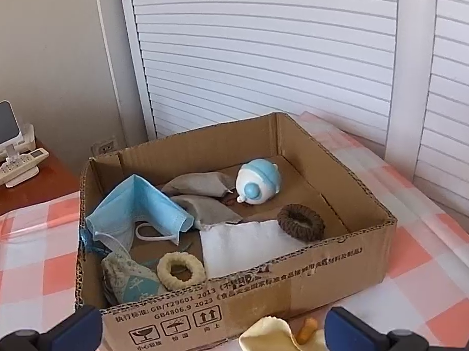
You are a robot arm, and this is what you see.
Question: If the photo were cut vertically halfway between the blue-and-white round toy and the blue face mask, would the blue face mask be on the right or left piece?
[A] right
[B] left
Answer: B

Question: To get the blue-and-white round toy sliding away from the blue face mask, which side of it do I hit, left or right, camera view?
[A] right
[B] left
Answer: B

